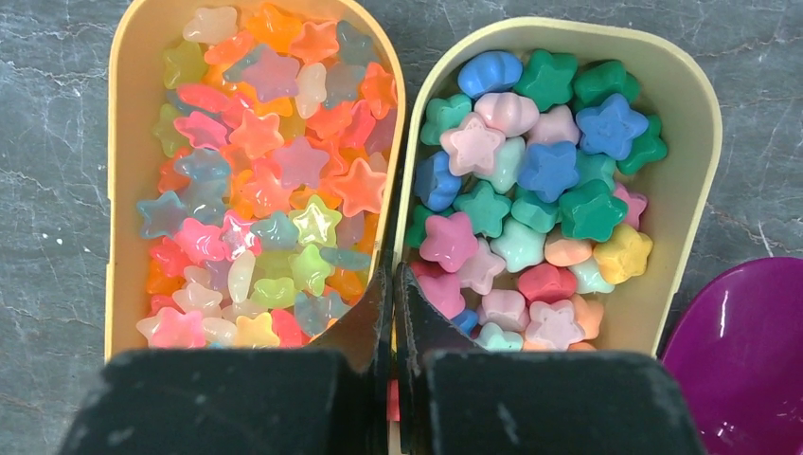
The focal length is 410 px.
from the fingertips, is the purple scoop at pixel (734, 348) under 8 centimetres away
No
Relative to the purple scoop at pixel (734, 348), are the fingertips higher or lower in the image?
Higher
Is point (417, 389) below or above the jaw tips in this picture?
Below
